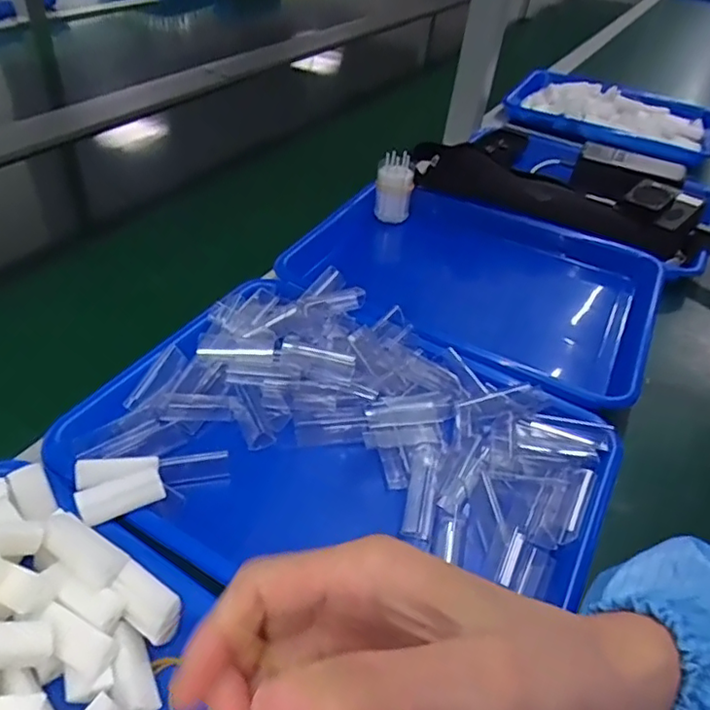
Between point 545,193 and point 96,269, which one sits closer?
point 545,193

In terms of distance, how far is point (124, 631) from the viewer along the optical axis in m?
0.30

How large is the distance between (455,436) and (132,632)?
237mm

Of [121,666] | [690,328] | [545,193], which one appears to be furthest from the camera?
[545,193]

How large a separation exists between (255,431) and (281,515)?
0.06 meters

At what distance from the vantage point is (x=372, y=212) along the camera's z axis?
2.194 feet

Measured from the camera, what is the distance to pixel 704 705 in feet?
0.69

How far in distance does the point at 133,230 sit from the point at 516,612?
5.863ft

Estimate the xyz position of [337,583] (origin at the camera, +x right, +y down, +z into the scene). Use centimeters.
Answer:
(-0.6, 7.5, 19.3)

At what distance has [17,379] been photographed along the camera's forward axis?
1886mm

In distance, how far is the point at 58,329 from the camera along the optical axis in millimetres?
1862

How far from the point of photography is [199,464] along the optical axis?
1.273 feet

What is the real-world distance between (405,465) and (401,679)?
25.0 cm

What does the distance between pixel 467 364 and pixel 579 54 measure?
257.5 centimetres

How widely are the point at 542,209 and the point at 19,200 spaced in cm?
144.8

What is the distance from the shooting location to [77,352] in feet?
6.29

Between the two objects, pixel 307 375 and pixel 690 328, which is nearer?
pixel 307 375

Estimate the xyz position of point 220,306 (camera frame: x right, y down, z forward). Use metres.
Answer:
(-0.108, -0.038, 0.470)

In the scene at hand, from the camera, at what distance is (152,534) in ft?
1.09

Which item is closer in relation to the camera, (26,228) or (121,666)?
(121,666)

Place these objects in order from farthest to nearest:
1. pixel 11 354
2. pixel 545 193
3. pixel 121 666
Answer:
pixel 11 354
pixel 545 193
pixel 121 666

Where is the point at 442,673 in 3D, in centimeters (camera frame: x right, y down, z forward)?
(2.2, 8.1, 14.9)

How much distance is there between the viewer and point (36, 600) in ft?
0.92
